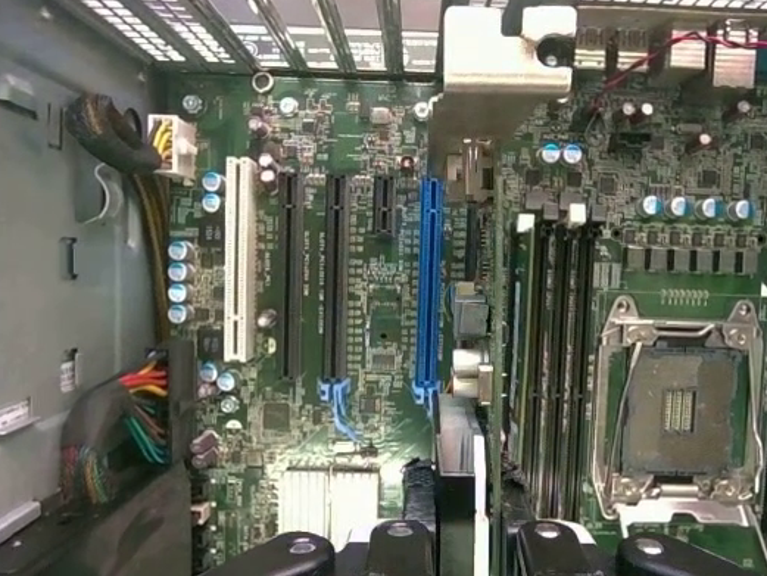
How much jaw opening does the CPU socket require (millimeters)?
75mm

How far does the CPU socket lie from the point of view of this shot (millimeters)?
262mm

